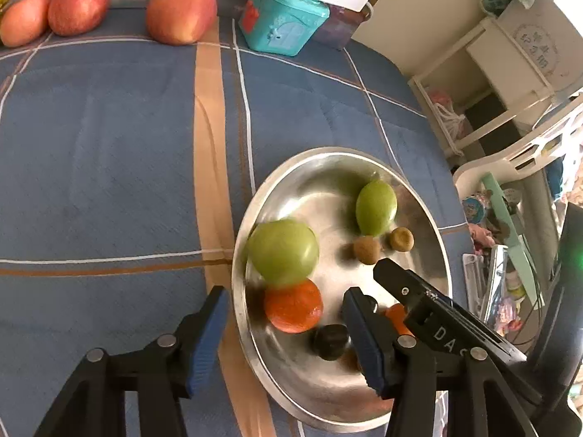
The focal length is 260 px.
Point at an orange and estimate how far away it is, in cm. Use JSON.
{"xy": [293, 311], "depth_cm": 14.6}
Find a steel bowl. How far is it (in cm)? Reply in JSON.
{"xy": [280, 383], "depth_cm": 12.9}
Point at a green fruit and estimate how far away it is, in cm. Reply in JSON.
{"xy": [283, 252], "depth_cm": 13.3}
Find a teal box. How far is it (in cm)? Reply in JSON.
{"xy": [282, 18], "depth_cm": 20.9}
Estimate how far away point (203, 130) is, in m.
0.180
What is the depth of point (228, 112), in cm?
19.4
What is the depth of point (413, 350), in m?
0.068
